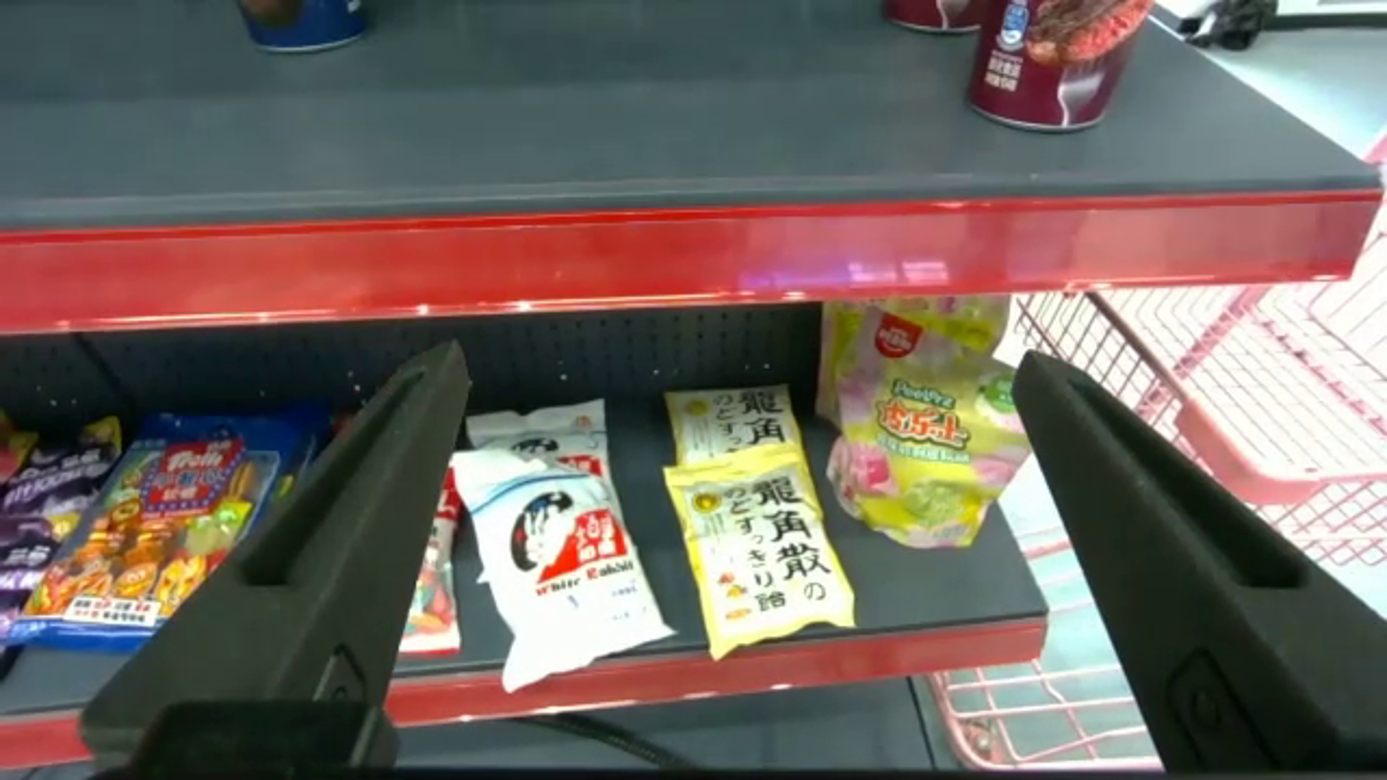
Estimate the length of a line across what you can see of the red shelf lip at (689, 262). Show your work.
Real size ≈ 3.9 cm
Edge pixels: (688, 208), (691, 305)
Size in pixels = sqrt((691 - 688)^2 + (305 - 208)^2) = 97 px
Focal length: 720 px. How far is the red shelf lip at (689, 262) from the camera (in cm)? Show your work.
Distance from the camera = focal length * real size / size in pixels = 720 * 3.9 / 97 = 28.9 cm
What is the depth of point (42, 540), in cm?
62.2
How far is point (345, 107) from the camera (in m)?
0.349
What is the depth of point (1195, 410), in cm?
47.3
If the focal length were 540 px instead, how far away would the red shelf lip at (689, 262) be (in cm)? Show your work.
Distance from the camera = focal length * real size / size in pixels = 540 * 3.9 / 97 = 21.7 cm
